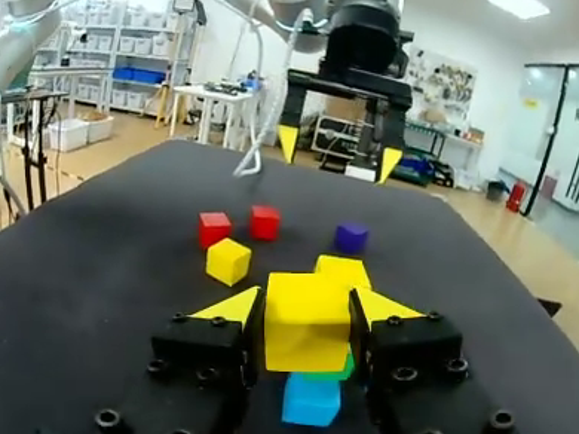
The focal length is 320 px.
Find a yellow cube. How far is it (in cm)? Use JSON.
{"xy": [227, 257], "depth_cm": 27.0}
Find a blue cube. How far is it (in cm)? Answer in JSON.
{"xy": [313, 402], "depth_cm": 14.7}
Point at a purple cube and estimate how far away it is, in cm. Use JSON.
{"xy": [349, 235], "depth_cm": 39.0}
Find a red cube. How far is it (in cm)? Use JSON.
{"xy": [214, 223], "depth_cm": 32.3}
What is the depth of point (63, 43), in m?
2.645
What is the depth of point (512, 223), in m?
3.325
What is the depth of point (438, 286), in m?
0.353
